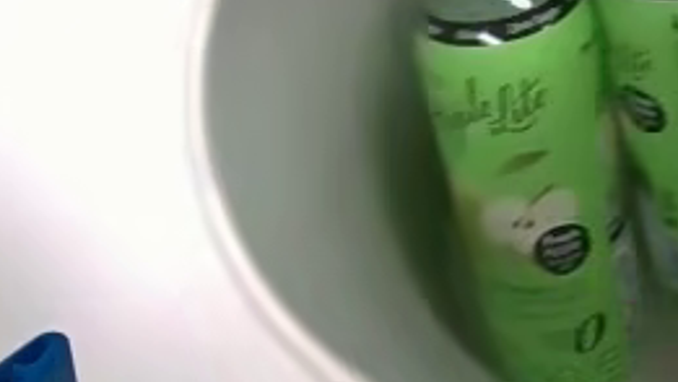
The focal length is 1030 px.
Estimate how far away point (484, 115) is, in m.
0.333
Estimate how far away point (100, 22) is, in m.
0.549
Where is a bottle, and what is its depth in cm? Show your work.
Position in the image: (523, 159)
Edge pixels: (438, 152), (615, 123)
Span in pixels = sqrt((615 - 438)^2 + (152 - 123)^2) = 179 px
Real span: about 6.2 cm
Distance = focal length * real span / span in pixels = 1030 * 6.2 / 179 = 35.7 cm
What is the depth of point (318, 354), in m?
0.231
